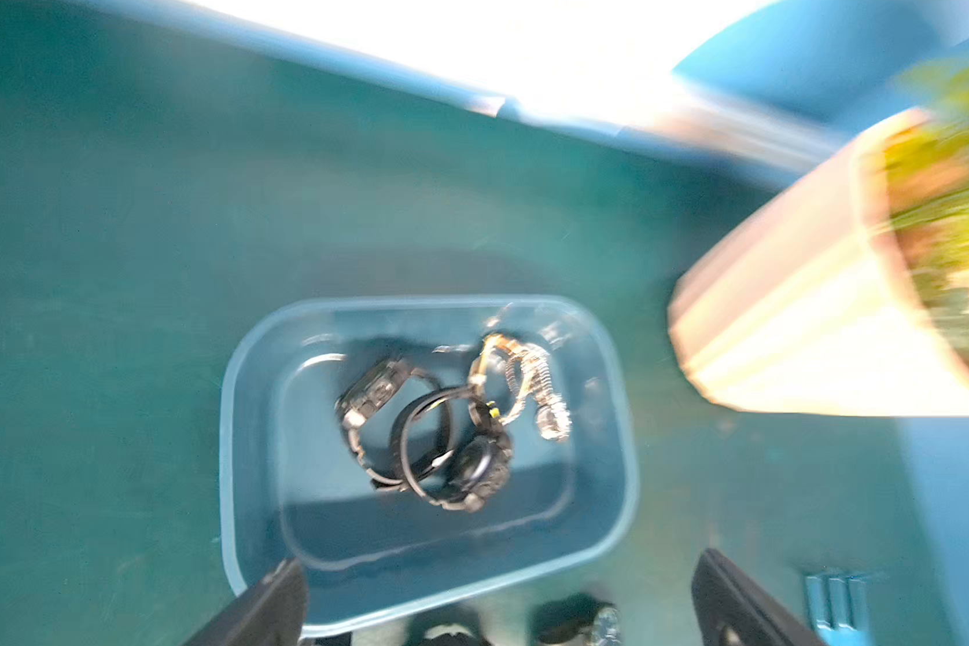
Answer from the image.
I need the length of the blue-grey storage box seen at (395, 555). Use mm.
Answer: 240 mm
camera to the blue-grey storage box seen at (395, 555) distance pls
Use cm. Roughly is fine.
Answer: 26 cm
